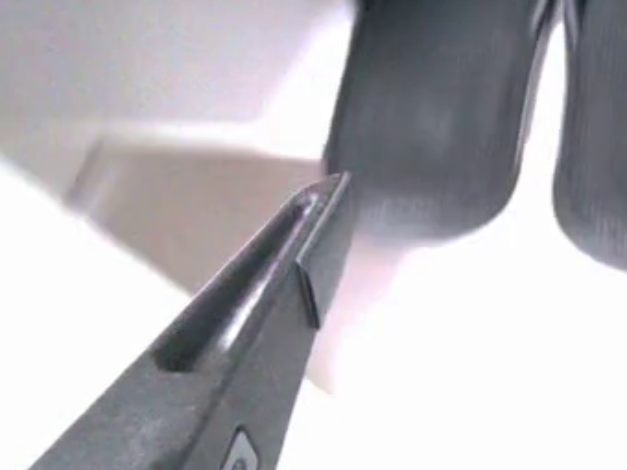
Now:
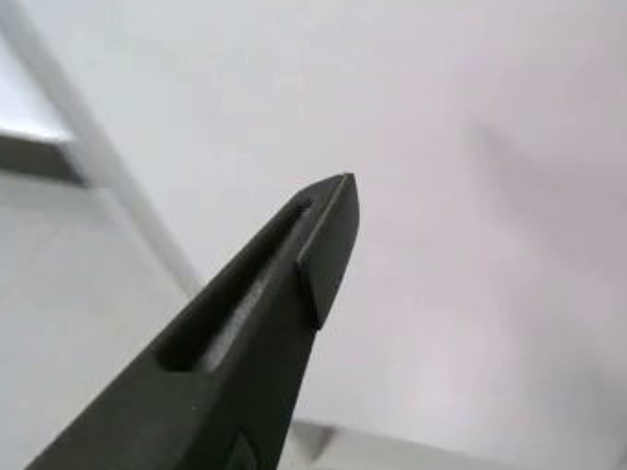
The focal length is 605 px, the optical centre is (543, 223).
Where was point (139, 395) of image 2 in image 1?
on the gripper
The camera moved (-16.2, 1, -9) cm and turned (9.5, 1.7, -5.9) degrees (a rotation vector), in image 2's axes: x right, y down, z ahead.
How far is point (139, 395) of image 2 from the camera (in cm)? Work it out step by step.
In image 1: it moves with the camera, so can't triangulate
Depth by eye: about 7.1 cm
